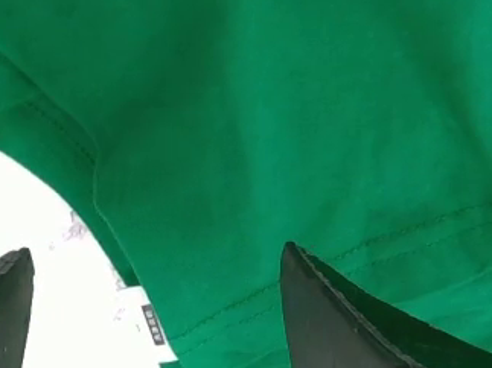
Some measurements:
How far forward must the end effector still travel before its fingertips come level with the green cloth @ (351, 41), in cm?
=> 5.4 cm.
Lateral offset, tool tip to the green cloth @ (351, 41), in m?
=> Best guess: 0.054 m right.
